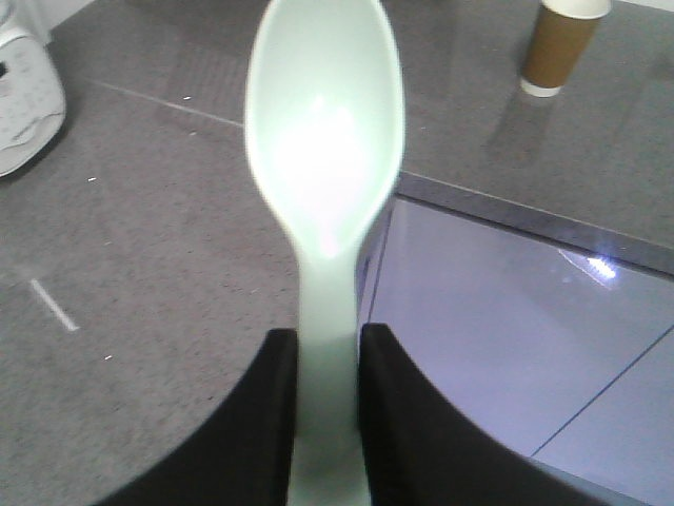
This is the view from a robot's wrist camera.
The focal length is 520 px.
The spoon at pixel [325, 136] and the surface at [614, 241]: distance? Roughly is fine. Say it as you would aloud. fifty-eight centimetres
